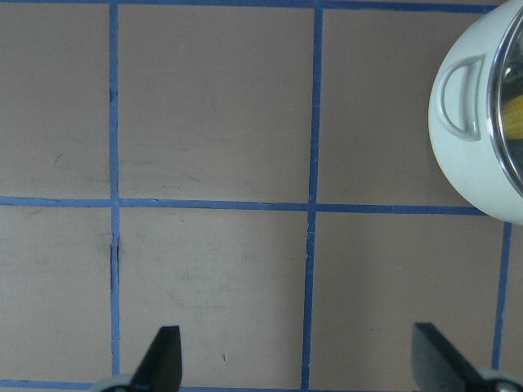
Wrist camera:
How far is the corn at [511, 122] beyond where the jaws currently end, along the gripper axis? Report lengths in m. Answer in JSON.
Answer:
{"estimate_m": 0.226}
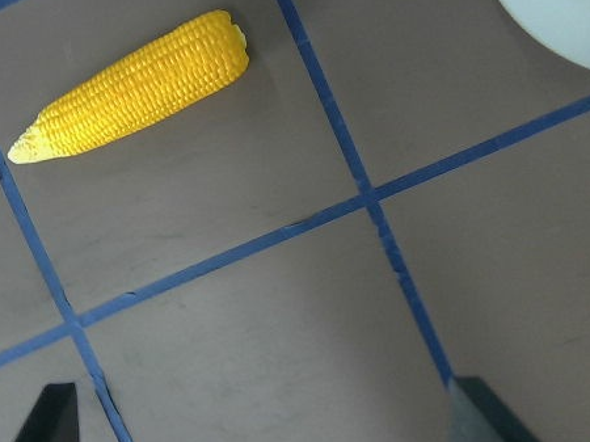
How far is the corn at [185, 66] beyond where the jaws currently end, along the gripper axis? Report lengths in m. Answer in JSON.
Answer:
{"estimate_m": 0.247}
